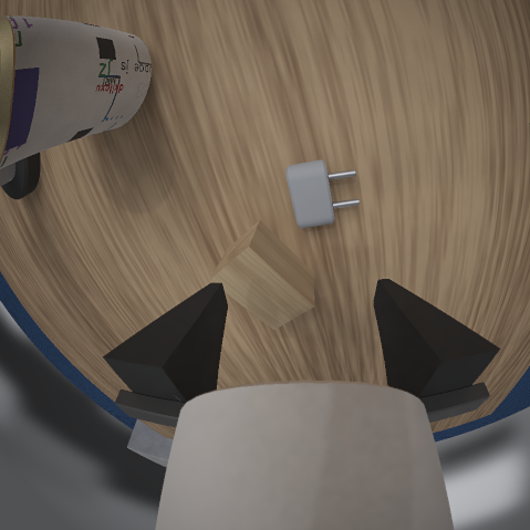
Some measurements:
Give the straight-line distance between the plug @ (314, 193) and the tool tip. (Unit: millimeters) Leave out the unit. 65
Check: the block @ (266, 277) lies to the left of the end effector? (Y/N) Y.
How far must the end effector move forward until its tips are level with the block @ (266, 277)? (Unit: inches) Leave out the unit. 1.7
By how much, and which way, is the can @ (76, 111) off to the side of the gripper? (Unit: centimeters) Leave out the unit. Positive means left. 10.6
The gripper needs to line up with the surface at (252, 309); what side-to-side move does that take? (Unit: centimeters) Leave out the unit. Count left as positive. 3.1
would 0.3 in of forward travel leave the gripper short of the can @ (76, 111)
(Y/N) Y.
